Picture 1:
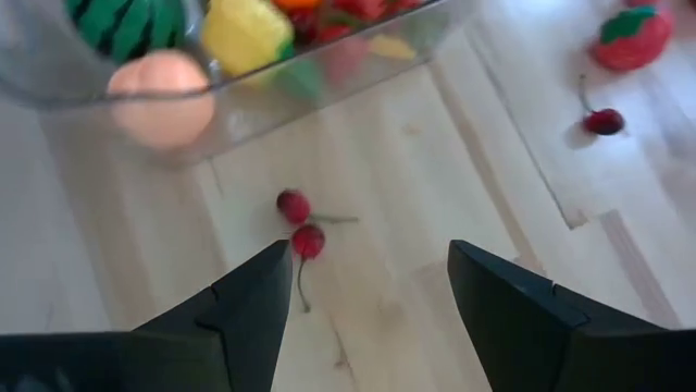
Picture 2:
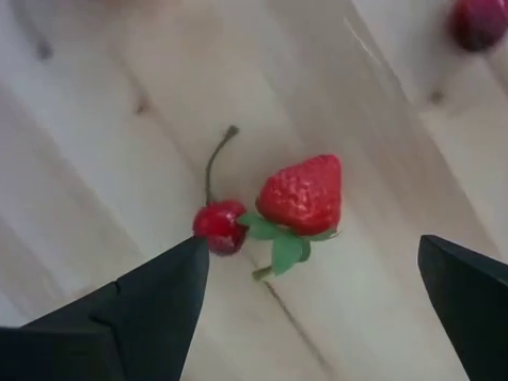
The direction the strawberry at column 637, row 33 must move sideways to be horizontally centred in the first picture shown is left.
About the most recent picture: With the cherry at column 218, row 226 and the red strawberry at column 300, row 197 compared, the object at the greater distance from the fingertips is the cherry.
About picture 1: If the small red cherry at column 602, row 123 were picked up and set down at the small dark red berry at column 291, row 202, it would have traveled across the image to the left.
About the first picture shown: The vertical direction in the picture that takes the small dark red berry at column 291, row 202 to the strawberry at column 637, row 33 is up.
